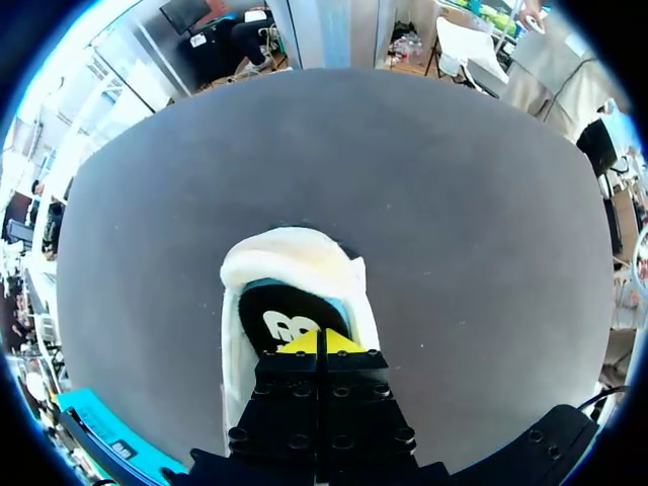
I want to know how far the black insole at (271, 316) is from the camera.
[a] 0.198m [b] 0.050m [c] 0.025m [d] 0.099m
d
Need the farther of the point at (353, 293) and the point at (267, 148) from the camera.
[a] the point at (267, 148) [b] the point at (353, 293)
a
How much distance separates the camera from the point at (294, 292)?
[a] 0.138m [b] 0.088m
b
